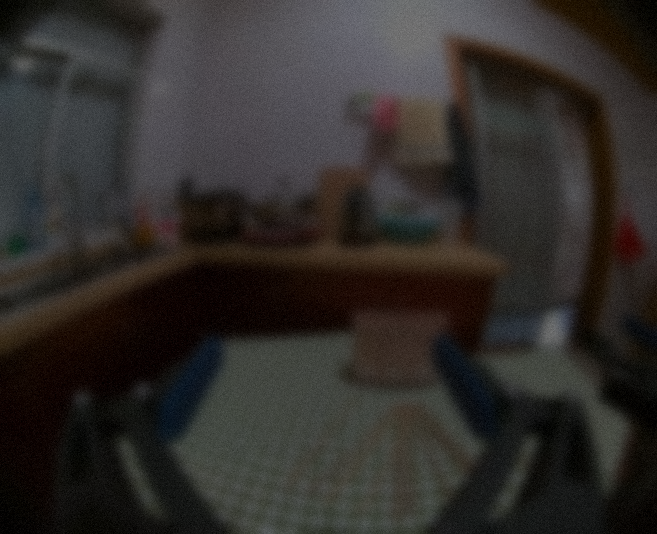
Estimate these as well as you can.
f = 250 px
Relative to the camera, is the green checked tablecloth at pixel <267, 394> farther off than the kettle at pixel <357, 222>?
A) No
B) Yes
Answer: A)
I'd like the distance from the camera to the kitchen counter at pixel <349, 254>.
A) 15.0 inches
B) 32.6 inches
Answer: B)
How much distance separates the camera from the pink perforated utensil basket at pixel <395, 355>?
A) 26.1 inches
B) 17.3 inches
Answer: B)
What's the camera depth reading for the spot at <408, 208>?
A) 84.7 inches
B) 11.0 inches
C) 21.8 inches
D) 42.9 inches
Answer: D)
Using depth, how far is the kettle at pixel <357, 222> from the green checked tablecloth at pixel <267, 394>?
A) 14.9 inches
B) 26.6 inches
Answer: B)
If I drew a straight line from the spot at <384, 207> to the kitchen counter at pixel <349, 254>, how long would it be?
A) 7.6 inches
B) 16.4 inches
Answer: B)
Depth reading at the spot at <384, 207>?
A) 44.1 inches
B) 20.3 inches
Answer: A)
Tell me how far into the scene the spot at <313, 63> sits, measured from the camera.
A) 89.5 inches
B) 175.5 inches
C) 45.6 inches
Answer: C)
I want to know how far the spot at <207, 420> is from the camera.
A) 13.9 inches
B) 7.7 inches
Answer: A)
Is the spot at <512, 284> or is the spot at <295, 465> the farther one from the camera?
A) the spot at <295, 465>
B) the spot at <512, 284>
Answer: B)
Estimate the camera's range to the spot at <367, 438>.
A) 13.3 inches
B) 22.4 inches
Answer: A)
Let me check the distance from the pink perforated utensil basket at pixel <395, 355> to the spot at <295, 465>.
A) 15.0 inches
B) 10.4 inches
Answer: B)
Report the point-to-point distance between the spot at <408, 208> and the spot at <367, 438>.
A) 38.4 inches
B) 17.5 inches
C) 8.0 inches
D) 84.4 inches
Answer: A)
